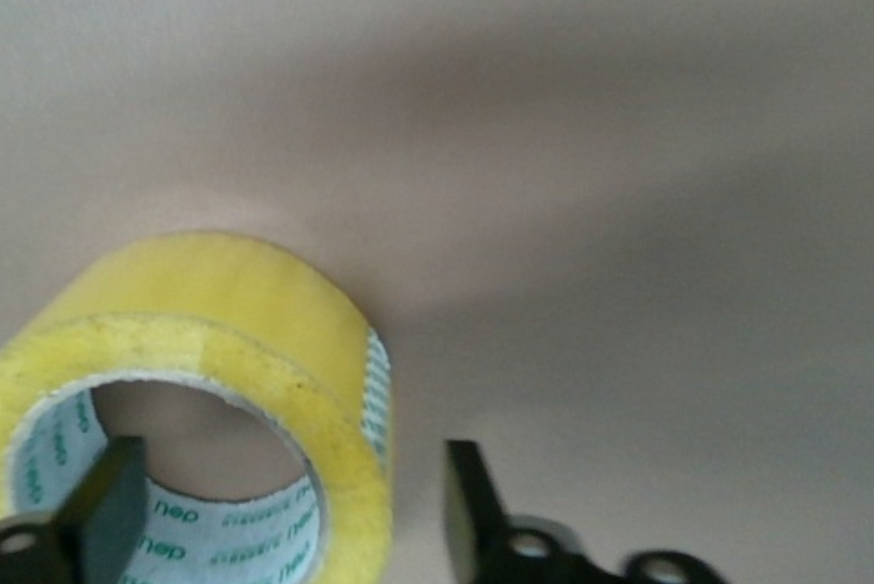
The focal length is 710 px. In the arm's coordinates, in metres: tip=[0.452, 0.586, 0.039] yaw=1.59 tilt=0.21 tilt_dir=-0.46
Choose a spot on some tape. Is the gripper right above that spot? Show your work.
Tape: pixel (195, 379)
Where the gripper would land: (299, 471)
Gap right in the picture ~ -0.020 m
Gap up in the picture ~ 0.028 m
Picture right, in the arm's axes = (cos(yaw), sin(yaw)) = (cos(1.59), sin(1.59)) = (-0.019, 1.000)
Picture up, in the arm's axes = (-sin(yaw), cos(yaw)) = (-1.000, -0.019)
Move = gap right * picture right + gap up * picture up = -0.020 * (-0.019, 1.000) + 0.028 * (-1.000, -0.019) = (-0.028, -0.021) m
New position = tip + move = (0.452, 0.586) + (-0.028, -0.021) = (0.424, 0.565) m
Length of the move = sqrt((-0.028)**2 + (-0.021)**2) = 0.035 m
Lined up (within 0.02 m)? 0.035 >= 0.02, so no
